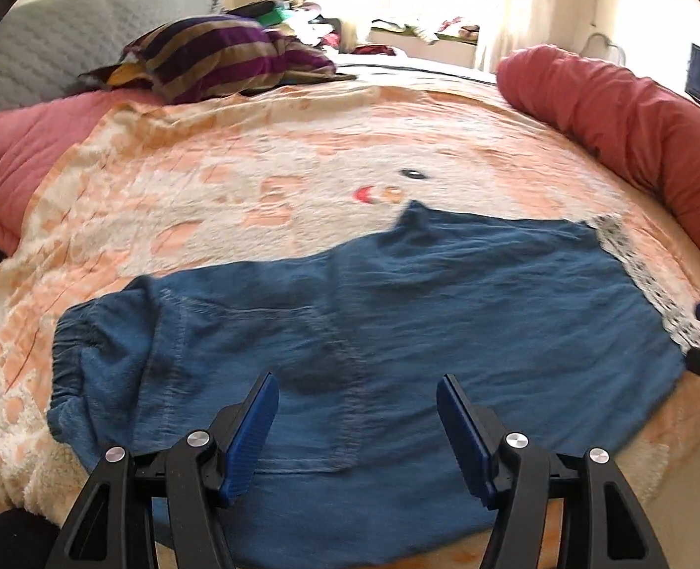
The orange-and-white blanket @ (211,200) — depth, in m? Round it. Format: JSON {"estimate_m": 0.31}
Which is the far one, point (274,478) or the pants @ (360,353)? Format: JSON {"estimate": "pants @ (360,353)"}
Judging from the image, how far is the stitched back pocket @ (310,368) from the pants @ (360,353), in m? Round it. Format: JSON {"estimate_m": 0.03}
What's the depth of the stitched back pocket @ (310,368) in this frame, in m? Round it. Format: JSON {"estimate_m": 0.16}
How far is the orange-and-white blanket @ (211,200) to point (171,293), in m? Round it. Format: JSON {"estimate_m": 0.19}
Camera-to-point (208,281) range, in m? Round it. Format: JSON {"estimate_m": 0.18}
Estimate how far from the lens point (500,221) is. (in m) Round it. Format: JSON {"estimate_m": 0.27}
how much further is point (181,231) than point (171,293) from the cam
(in m) Round it. Format: JSON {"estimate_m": 0.12}
